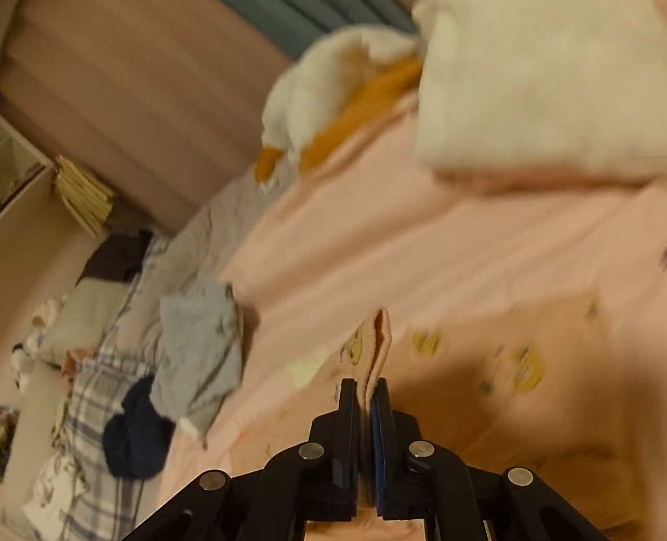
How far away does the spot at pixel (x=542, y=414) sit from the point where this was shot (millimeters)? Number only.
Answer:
175
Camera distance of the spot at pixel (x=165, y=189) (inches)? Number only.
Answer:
54.2
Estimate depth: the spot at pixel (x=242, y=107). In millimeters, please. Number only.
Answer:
1129
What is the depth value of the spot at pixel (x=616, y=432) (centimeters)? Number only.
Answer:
12.4
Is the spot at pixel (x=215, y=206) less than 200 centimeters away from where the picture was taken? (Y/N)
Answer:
Y.
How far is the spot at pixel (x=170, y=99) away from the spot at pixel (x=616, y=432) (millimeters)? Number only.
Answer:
1539
